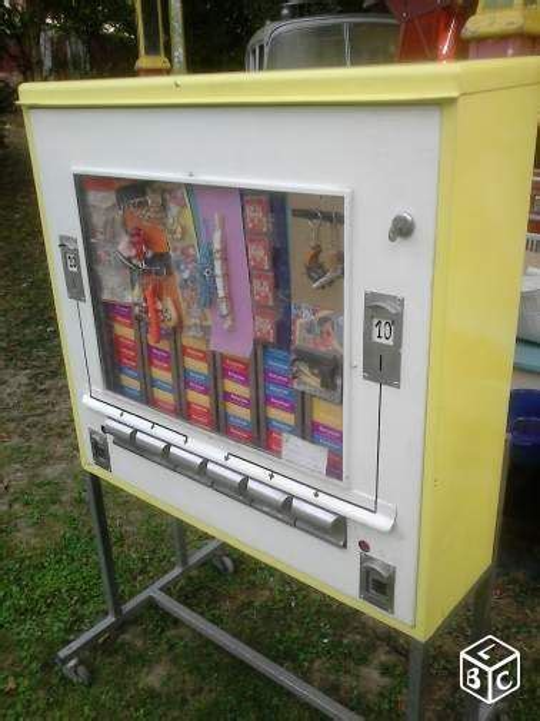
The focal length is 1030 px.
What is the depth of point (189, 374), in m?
1.846
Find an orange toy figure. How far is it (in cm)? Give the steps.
Location: (150, 256)
Endpoints: (136, 185), (159, 341)
Span in pixels = sqrt((159 - 136)**2 + (341 - 185)**2) = 158 px
Real span ~ 27.2 cm
Depth = focal length * real span / span in pixels = 1030 * 27.2 / 158 = 177.3 cm
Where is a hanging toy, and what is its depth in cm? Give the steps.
Location: (222, 273)
Endpoints: (216, 213), (226, 329)
Span in pixels = sqrt((226 - 216)**2 + (329 - 213)**2) = 116 px
Real span ~ 18.8 cm
Depth = focal length * real span / span in pixels = 1030 * 18.8 / 116 = 166.9 cm
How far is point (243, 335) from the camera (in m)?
1.703
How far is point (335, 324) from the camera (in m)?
1.588
